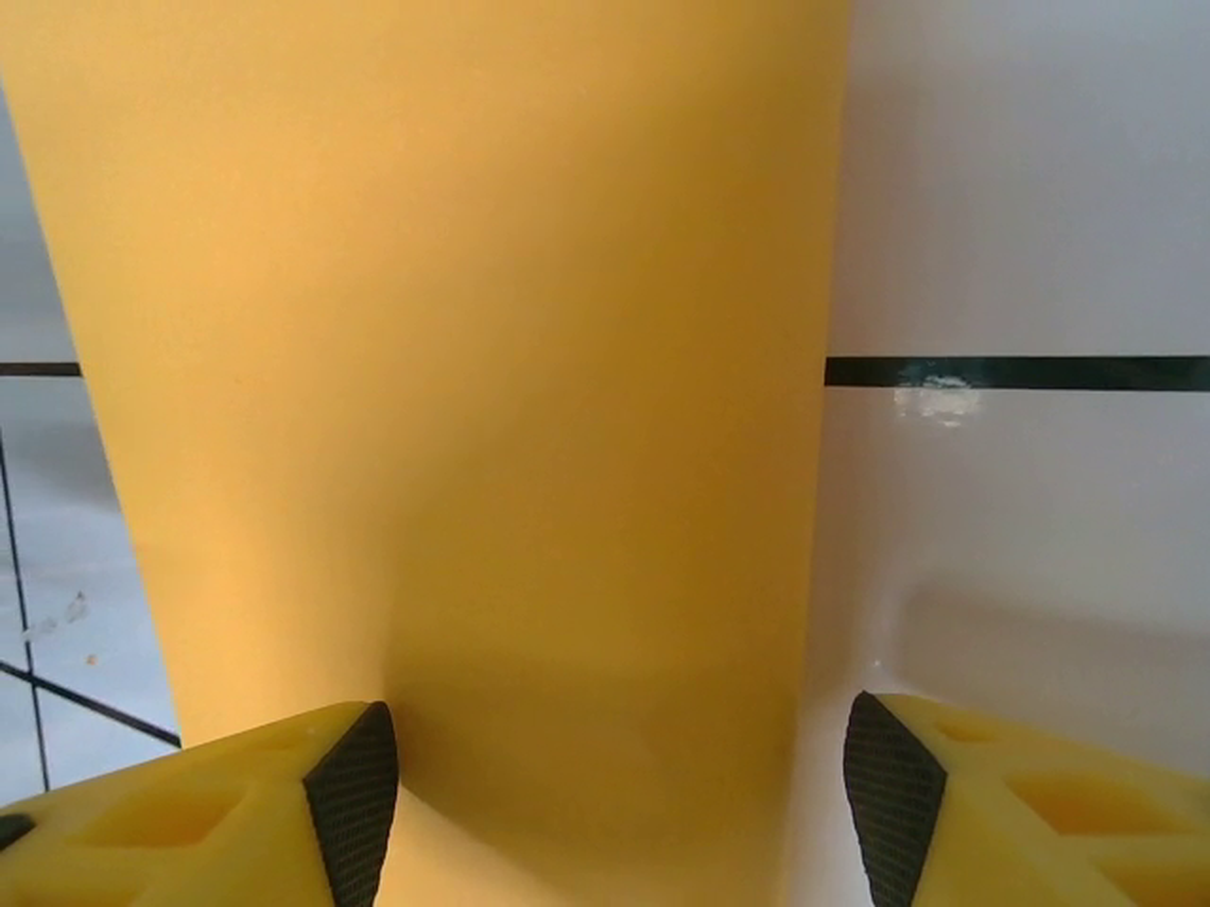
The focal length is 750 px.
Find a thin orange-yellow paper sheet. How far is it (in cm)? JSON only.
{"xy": [443, 288], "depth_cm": 8.7}
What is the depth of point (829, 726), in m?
0.109
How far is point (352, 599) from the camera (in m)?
0.101
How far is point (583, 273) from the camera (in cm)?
8.4
